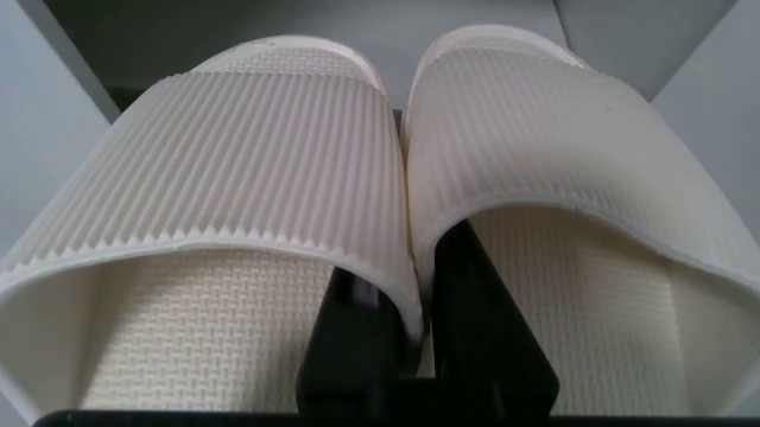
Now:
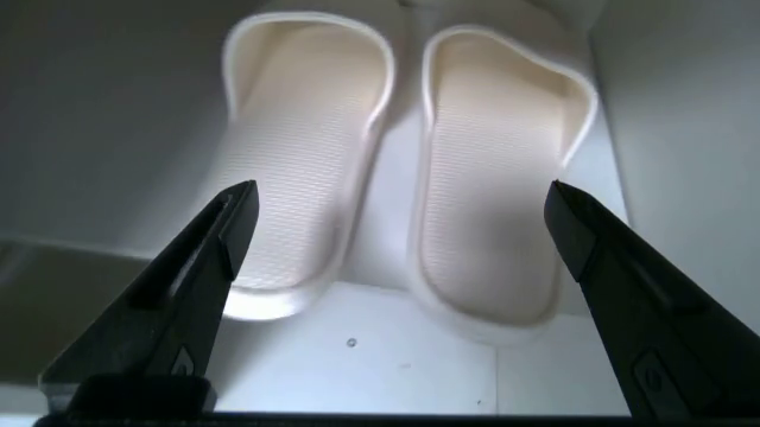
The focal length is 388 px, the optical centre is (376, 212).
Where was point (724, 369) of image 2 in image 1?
on the gripper
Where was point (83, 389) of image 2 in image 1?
on the gripper
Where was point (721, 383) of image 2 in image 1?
on the gripper
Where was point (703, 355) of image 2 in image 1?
on the gripper
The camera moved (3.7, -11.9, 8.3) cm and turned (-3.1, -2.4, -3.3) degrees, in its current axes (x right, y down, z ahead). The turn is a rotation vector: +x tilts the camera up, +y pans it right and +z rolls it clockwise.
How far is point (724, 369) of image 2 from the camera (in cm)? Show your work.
In image 1: it moves with the camera, so can't triangulate
Depth: about 6.5 cm
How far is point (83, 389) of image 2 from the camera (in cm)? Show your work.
In image 1: it moves with the camera, so can't triangulate
Depth: about 6.1 cm
